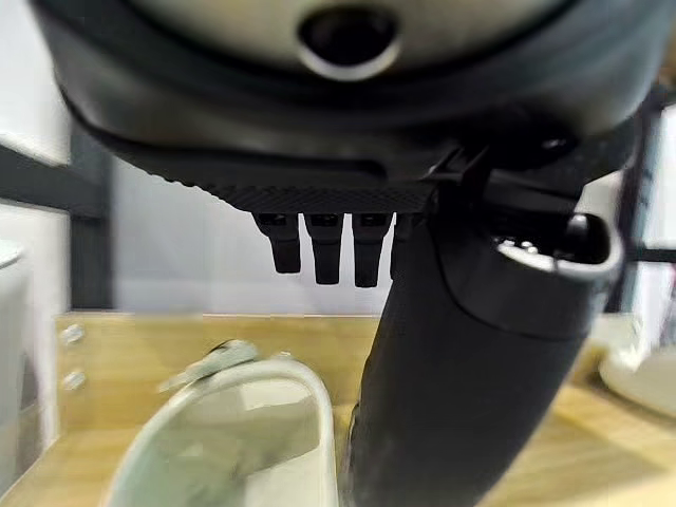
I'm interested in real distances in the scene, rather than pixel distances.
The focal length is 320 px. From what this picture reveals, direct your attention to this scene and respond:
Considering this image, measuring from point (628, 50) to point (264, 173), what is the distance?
0.059 meters

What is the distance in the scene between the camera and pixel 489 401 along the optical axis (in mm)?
62

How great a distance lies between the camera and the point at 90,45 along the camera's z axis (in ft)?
0.140

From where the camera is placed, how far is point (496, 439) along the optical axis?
0.220ft

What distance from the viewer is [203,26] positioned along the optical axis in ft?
0.139

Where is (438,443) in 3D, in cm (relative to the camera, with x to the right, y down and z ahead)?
(1.9, 3.9, 7.1)

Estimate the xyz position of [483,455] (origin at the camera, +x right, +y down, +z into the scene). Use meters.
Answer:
(0.028, 0.041, 0.070)

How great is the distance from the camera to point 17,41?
182mm

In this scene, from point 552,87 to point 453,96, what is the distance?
14 mm

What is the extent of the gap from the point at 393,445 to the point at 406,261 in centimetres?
4.7

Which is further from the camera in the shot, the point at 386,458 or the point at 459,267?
the point at 386,458

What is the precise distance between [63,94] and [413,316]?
7.3 centimetres

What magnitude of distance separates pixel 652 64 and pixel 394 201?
46mm

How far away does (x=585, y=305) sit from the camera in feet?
0.167

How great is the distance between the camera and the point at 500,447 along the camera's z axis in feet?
0.224

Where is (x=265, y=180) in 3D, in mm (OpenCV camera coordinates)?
(-18, -17, 64)

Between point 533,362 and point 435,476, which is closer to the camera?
point 533,362

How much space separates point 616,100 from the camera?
50mm

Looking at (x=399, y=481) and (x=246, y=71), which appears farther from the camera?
(x=399, y=481)

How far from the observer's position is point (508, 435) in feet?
0.217
